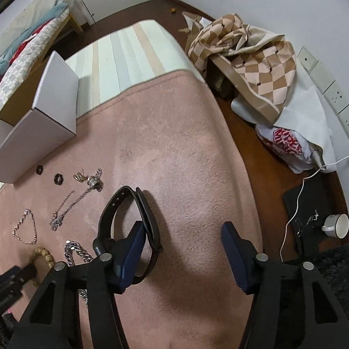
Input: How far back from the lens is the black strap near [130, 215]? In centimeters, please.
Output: 13.8 centimeters.
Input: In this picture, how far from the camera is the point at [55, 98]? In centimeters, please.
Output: 13.6 centimeters.
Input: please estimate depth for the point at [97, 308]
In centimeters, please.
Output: 4.2 centimeters.
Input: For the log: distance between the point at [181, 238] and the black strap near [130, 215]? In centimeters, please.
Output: 4.8 centimeters.
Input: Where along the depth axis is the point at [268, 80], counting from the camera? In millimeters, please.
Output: 411 millimeters.
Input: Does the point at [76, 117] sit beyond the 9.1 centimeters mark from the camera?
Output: Yes.
